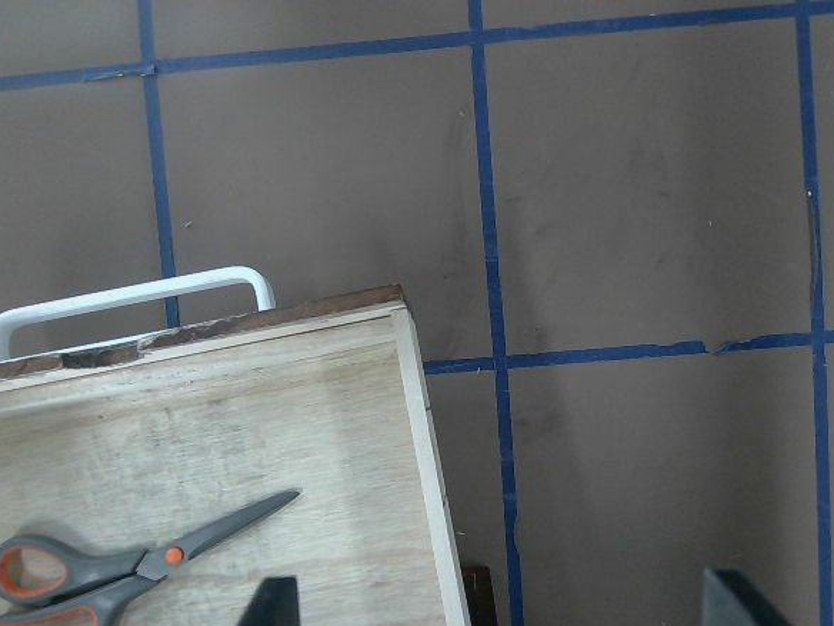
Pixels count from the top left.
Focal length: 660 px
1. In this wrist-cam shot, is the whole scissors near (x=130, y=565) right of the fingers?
No.
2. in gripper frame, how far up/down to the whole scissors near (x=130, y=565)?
Go 9.2 centimeters down.
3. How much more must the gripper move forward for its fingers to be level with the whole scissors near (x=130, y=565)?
Something like 21.2 centimeters.
